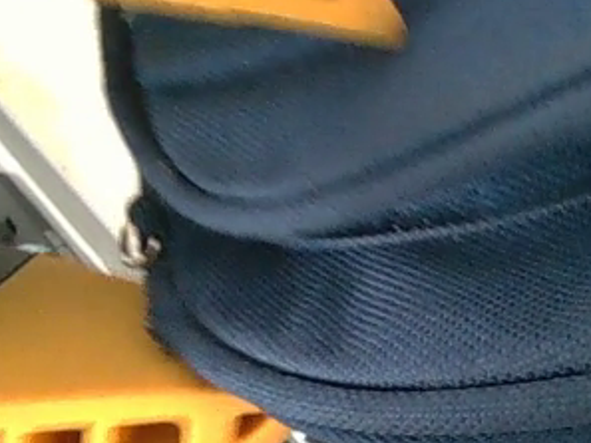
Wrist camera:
[request] What distance separates the surface at (64, 102) from the camera?
A. 43.5 centimetres
B. 154.9 centimetres
C. 82.1 centimetres
D. 292.3 centimetres
[reply] A
[request] Report the depth value at the surface at (418, 132).
A. 8.9 centimetres
B. 12.7 centimetres
[reply] A
[request] Can you estimate how far the surface at (64, 102) is from the surface at (178, 340)?
A. 9.6 centimetres
B. 5.0 centimetres
C. 18.3 centimetres
D. 35.0 centimetres
[reply] D
[request] what is distance between the surface at (279, 110) and the surface at (369, 249)
[reply] 2.0 centimetres
[request] Please compare the surface at (96, 181) and the surface at (369, 249) and say which is nearer to the camera.
A. the surface at (96, 181)
B. the surface at (369, 249)
[reply] B
[request] How far away from the viewer does the surface at (279, 110) sit?
A. 1.4 centimetres
B. 5.1 centimetres
C. 9.6 centimetres
D. 2.7 centimetres
[reply] C
[request] How far off is the surface at (178, 340) from whoever took this picture?
A. 11.2 centimetres
B. 21.6 centimetres
[reply] A
[request] How far into the scene is the surface at (367, 253), counting from the camera?
A. 14.1 centimetres
B. 9.9 centimetres
C. 20.2 centimetres
[reply] B
